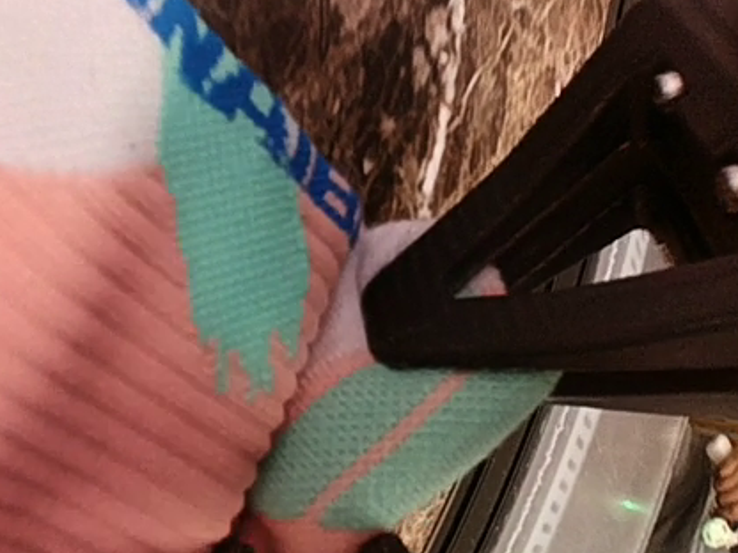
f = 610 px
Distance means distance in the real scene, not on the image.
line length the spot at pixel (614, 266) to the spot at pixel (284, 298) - 9.0 inches
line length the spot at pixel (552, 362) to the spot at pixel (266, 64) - 2.8 inches
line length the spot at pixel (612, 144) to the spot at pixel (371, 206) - 2.2 inches
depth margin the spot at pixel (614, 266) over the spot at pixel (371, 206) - 5.4 inches
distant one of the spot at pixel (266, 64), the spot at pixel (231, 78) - The spot at pixel (266, 64)
